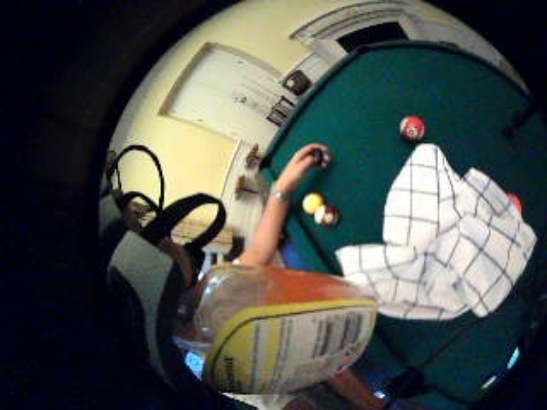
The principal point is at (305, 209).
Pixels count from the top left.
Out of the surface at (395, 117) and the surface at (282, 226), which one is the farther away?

surface at (282, 226)

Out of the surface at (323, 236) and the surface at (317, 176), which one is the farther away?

surface at (317, 176)

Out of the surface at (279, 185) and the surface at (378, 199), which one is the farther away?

surface at (279, 185)

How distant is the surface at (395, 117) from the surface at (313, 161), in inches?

10.8

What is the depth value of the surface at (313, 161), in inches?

15.0

